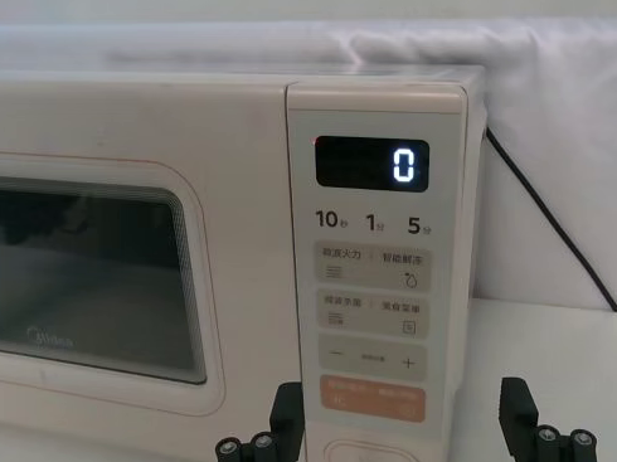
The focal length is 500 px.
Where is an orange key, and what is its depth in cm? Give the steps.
Location: (373, 403)
Opposite edges: (320, 389), (424, 406)
Size in pixels = sqrt((424 - 320)^2 + (406 - 389)^2) = 105 px
Actual size ≈ 5.8 cm
Distance = focal length * actual size / size in pixels = 500 * 5.8 / 105 = 27.6 cm
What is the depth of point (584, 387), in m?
0.422
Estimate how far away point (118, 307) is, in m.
0.296
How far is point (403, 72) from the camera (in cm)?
47.9
